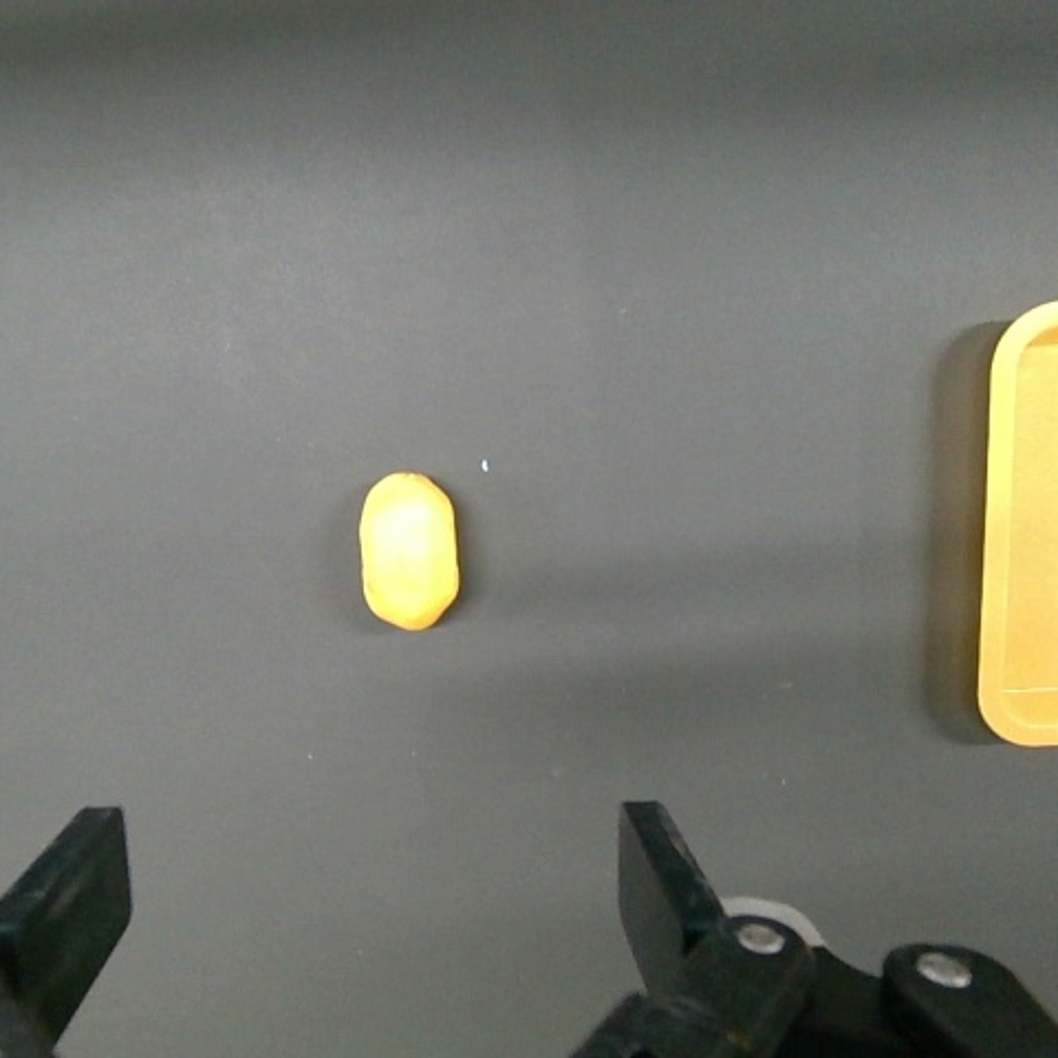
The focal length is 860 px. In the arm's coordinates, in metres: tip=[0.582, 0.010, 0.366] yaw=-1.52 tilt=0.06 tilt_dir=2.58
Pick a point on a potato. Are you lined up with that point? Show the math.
Potato: at (411, 552)
Going straight down, the gripper lands at: (431, 573)
Error right in the image ≈ -0.011 m
Error up in the image ≈ 0.012 m
Image right, in the arm's axes = (cos(yaw), sin(yaw)) = (cos(-1.52), sin(-1.52)) = (0.051, -0.999)
Image up, in the arm's axes = (-sin(yaw), cos(yaw)) = (0.999, 0.051)
Move = error right × image right + error up × image up = -0.011 × (0.051, -0.999) + 0.012 × (0.999, 0.051) = (0.011, 0.012) m
New position = tip + move = (0.582, 0.010) + (0.011, 0.012) = (0.593, 0.022) m
Distance to move = √(0.011² + 0.012²) = 0.016 m
Lined up (within 0.02 m)? 0.016 < 0.02, so yes
